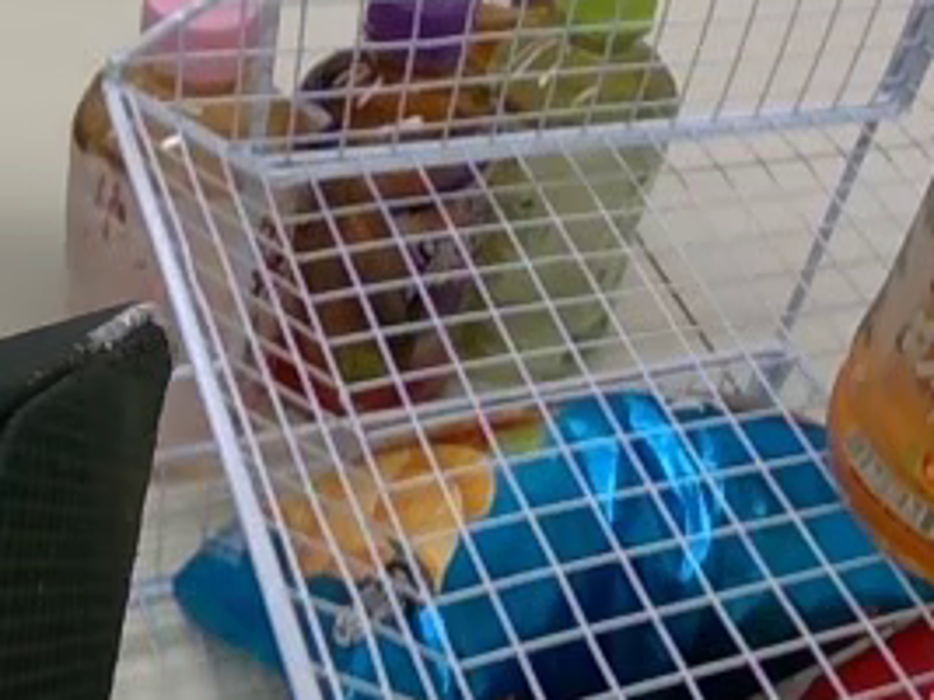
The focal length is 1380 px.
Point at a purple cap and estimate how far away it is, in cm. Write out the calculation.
Position in the image: (435, 36)
Edge pixels: (370, 4), (470, 20)
Span in the image = √((470 - 370)² + (20 - 4)²) = 101 px
Actual span ≈ 2.9 cm
Depth = focal length · actual span / span in the image = 1380 · 2.9 / 101 = 39.6 cm
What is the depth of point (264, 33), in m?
0.305
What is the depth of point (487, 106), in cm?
39.7
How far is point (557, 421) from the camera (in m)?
0.342
